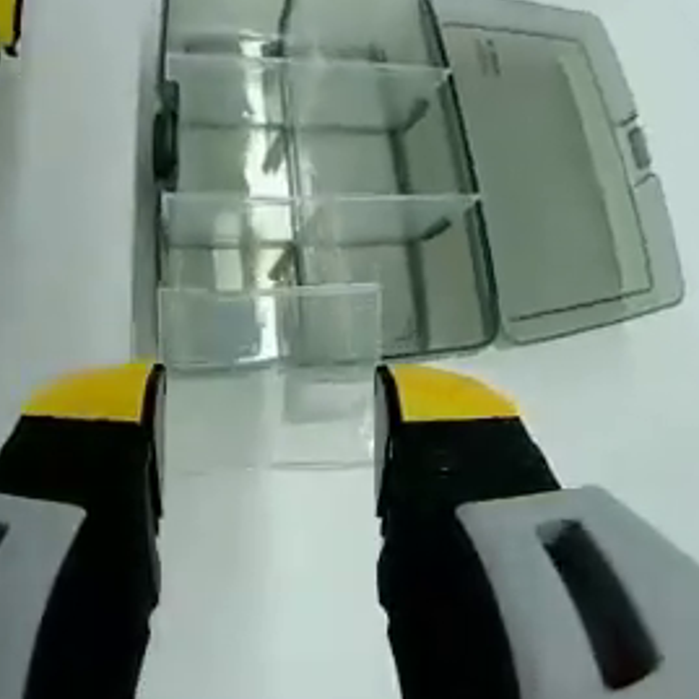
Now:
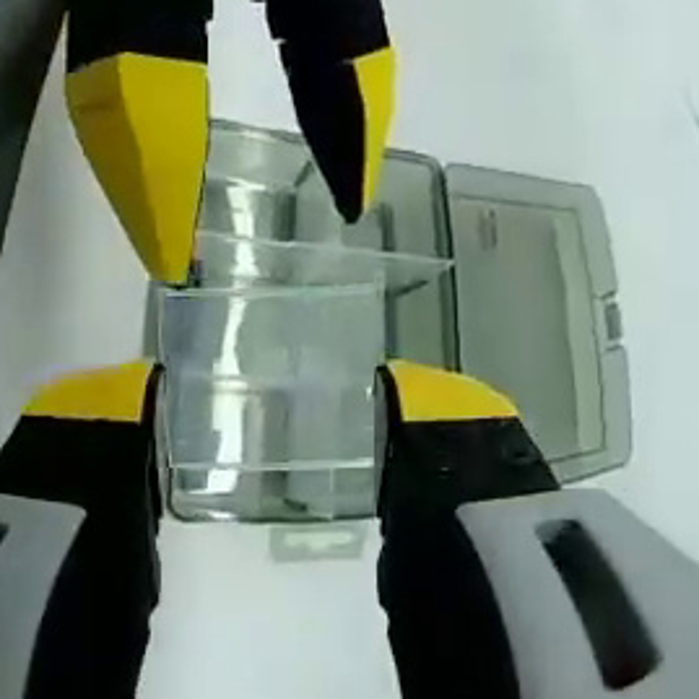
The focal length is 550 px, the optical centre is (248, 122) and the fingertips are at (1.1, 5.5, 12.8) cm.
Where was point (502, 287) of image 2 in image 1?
[512, 114]
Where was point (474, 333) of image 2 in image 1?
[489, 161]
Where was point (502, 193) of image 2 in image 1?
[498, 20]
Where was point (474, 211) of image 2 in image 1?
[470, 39]
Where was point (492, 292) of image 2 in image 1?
[502, 118]
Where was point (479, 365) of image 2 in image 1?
[501, 199]
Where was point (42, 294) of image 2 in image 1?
[24, 199]
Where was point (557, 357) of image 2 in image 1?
[584, 191]
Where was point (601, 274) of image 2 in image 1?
[618, 100]
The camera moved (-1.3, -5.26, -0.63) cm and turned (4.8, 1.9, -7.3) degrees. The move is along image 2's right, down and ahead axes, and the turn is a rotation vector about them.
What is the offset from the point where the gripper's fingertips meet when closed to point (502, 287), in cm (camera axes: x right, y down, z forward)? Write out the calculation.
Match in image 1: (512, 114)
Lens distortion: too large to triangulate
Estimated depth ≈ 25.8 cm
Right of the camera ≈ 13.4 cm
Down from the camera ≈ 8.6 cm
Offset = (right, down, depth) − fingertips = (13.4, 8.6, 25.8) − (1.1, 5.5, 12.8) = (12.3, 3.1, 13.0) cm
Would closing now pinch that exact spot? no
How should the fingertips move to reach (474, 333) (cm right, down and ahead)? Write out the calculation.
Match in image 1: (489, 161)
Lens distortion: too large to triangulate
Estimated depth ≈ 24.5 cm
Right of the camera ≈ 11.3 cm
Down from the camera ≈ 10.6 cm
Offset = (right, down, depth) − fingertips = (11.3, 10.6, 24.5) − (1.1, 5.5, 12.8) = (10.2, 5.1, 11.7) cm
Would closing now pinch that exact spot? no
